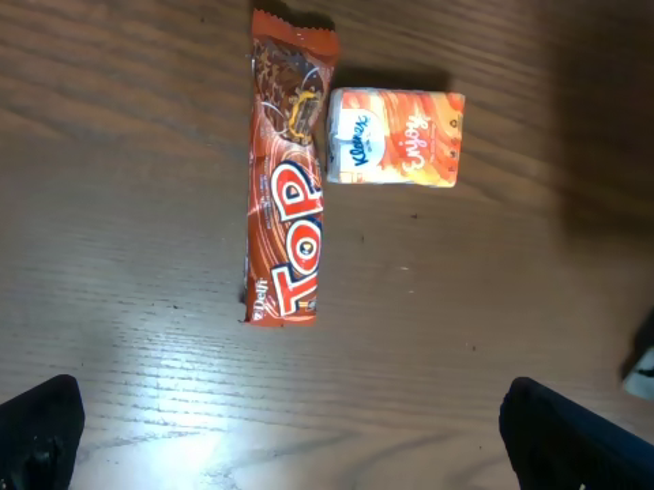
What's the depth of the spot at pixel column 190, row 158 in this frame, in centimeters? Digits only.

24.6

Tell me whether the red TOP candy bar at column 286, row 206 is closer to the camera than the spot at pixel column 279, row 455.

yes

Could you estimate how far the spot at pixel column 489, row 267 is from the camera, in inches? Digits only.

12.6

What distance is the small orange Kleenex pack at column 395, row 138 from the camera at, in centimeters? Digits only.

24.8

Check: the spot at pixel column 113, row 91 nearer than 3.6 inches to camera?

no

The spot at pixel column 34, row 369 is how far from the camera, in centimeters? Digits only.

25.0

